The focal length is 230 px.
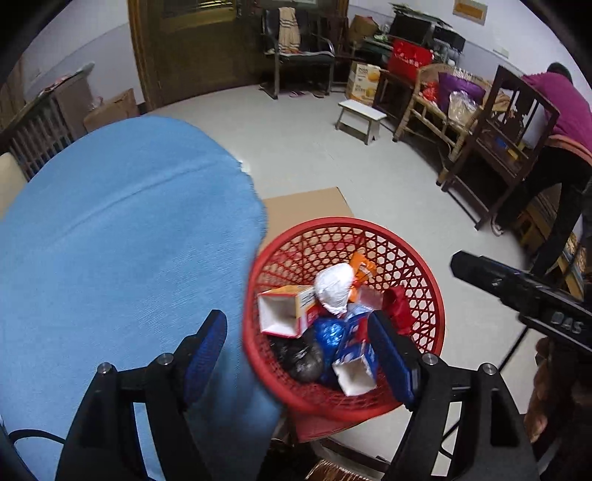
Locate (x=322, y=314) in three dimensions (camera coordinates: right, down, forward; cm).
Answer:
(3.8, 8.4, 30.3)

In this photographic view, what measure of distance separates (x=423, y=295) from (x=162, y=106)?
2722 mm

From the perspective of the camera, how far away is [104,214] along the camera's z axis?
0.216 m

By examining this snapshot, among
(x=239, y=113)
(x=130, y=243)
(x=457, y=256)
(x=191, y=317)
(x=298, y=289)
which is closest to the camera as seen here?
(x=457, y=256)

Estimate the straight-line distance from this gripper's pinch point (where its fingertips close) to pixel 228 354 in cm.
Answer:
7.1

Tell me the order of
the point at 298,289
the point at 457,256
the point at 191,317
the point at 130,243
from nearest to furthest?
the point at 457,256, the point at 191,317, the point at 130,243, the point at 298,289

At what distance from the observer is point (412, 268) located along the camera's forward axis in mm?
280

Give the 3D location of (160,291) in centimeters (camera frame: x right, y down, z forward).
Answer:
(-12.0, 3.3, 17.5)

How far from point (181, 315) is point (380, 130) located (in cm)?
191.0

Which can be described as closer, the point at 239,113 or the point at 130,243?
the point at 130,243

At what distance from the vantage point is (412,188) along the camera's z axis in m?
1.191

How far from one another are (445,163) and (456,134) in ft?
0.736

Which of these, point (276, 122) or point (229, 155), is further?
point (276, 122)

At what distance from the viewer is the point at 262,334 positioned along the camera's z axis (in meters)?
0.246

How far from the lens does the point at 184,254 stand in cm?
19.5

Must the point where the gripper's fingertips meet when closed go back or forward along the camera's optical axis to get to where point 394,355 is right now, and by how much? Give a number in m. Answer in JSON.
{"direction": "back", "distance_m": 0.051}

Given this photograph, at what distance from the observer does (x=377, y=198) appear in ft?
3.680

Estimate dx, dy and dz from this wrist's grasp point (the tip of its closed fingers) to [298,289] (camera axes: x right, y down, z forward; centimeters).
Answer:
(0.5, 0.8, 14.1)

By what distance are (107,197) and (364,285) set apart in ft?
1.286

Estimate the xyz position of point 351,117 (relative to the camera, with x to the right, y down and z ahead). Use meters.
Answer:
(0.391, -0.939, 1.334)

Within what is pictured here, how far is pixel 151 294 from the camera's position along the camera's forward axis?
0.172m

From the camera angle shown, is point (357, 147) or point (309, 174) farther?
point (357, 147)

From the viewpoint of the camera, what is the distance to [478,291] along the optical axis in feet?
2.817

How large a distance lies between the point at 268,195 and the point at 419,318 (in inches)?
37.46

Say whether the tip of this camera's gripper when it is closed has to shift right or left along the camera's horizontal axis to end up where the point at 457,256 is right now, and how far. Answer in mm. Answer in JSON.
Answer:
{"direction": "right", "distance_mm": 109}

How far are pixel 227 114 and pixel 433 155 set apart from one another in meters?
1.710

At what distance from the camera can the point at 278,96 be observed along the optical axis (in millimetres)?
1791
